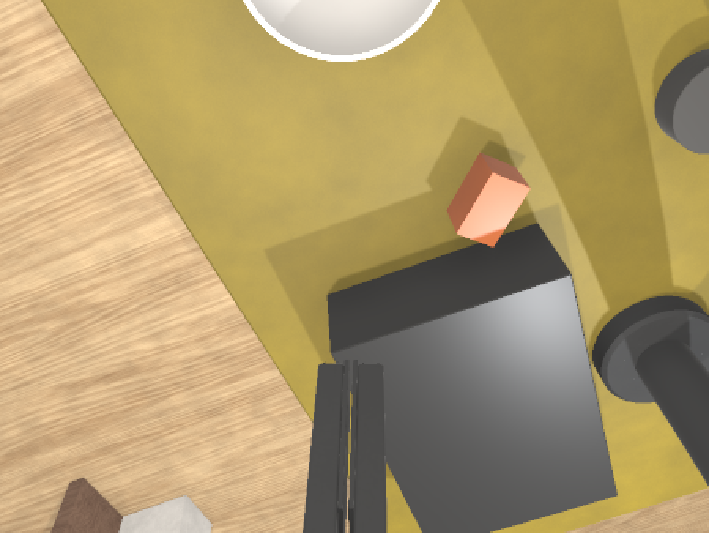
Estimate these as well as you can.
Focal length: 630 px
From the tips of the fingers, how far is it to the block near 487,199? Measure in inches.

approx 10.5 in

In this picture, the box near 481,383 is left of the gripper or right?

Right!

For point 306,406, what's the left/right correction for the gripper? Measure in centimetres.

Best guess: 4.4 cm to the left.

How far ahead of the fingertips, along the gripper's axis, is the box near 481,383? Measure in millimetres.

About 193 mm along the axis.

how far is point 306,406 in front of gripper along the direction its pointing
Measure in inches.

9.3 in along the approach axis.

